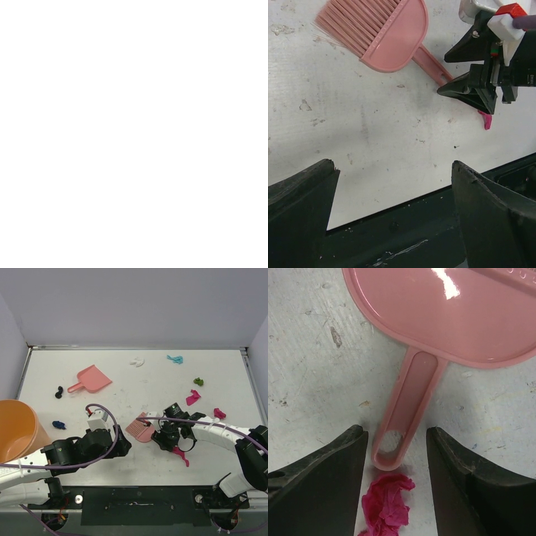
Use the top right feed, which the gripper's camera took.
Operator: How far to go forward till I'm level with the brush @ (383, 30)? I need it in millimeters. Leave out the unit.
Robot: 207
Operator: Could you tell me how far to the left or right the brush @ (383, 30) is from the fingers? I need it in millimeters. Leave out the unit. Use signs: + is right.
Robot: -19
